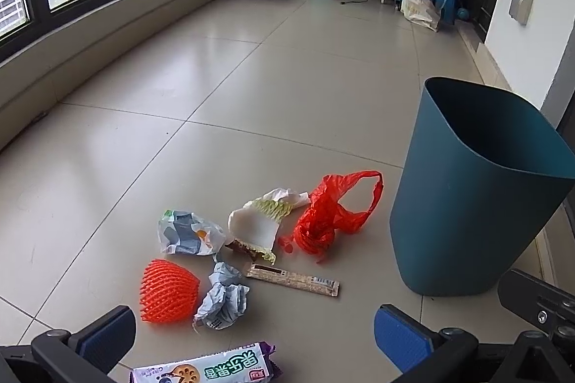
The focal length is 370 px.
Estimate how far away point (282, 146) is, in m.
0.829
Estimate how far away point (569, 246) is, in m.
0.573
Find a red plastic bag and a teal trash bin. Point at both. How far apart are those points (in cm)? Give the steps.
Red plastic bag: at (326, 215), depth ≈ 61.2 cm
Teal trash bin: at (488, 171), depth ≈ 34.5 cm
Offset across the image ≈ 14.5 cm
Depth offset = 61.2 − 34.5 = 26.7 cm
Total distance = √(offset across the image² + depth offset²) = √(14.5² + 26.7²) = 30.4 cm
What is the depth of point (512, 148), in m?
0.496
